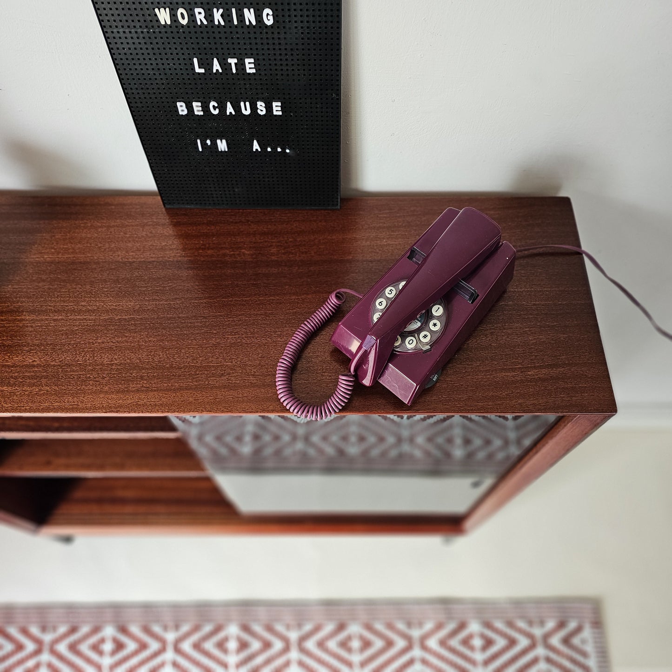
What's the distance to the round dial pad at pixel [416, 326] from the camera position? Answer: 85.5 cm
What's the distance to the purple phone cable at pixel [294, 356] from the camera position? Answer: 87.4 cm
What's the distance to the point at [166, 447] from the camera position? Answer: 127.9 cm
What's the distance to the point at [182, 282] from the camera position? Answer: 92.7 cm
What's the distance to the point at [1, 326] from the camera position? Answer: 90.1 cm
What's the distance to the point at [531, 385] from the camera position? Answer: 86.6 cm
